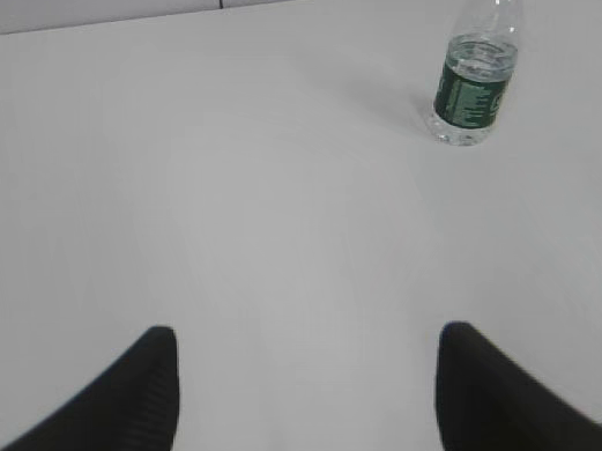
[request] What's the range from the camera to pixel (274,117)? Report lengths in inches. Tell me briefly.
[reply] Estimated at 21.9 inches.
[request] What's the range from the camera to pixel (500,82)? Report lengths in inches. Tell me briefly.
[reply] Estimated at 18.1 inches.
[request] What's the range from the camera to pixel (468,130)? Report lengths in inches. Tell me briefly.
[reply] Estimated at 19.8 inches.
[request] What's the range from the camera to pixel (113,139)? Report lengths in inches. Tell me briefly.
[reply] Estimated at 20.8 inches.
